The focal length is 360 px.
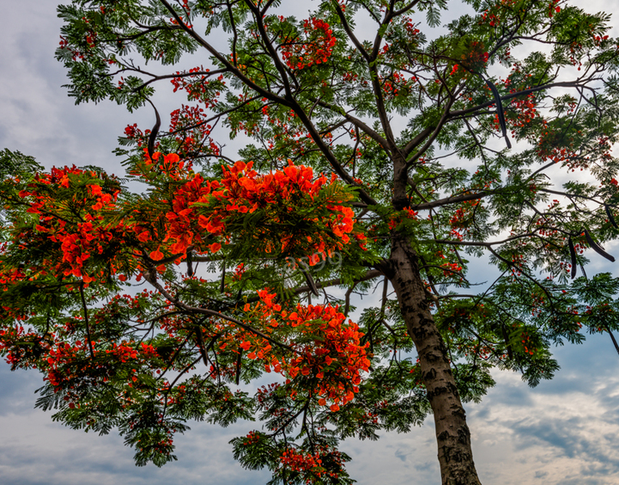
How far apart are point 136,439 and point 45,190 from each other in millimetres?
4346

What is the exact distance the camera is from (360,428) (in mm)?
6274

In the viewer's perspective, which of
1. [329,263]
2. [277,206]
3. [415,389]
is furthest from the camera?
[415,389]

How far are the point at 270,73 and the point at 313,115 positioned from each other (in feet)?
4.20

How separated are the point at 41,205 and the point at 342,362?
2.57 metres

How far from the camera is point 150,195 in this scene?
2.30m

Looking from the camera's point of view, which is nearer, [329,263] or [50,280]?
[329,263]

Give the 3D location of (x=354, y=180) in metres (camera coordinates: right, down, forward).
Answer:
(0.71, -0.97, 5.70)

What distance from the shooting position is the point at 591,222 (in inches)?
234

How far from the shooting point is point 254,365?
6.58 m

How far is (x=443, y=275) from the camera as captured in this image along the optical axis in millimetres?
6137

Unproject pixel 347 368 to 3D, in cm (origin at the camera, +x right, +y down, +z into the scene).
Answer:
(32, 105, 291)

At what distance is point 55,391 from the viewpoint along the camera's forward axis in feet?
12.9

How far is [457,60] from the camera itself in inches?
172

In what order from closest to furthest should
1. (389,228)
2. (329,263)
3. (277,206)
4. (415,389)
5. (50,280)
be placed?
(277,206) → (329,263) → (50,280) → (389,228) → (415,389)

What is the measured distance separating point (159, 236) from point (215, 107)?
409cm

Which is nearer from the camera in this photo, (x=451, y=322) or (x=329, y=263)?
(x=329, y=263)

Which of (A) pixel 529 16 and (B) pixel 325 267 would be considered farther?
(A) pixel 529 16

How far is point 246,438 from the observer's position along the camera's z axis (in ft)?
17.8

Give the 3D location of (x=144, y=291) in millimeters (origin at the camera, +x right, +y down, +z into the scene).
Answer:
(-2722, 819, 5889)

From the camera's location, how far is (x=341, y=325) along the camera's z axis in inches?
117

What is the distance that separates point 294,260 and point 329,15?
18.6 feet

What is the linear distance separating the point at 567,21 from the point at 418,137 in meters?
2.41
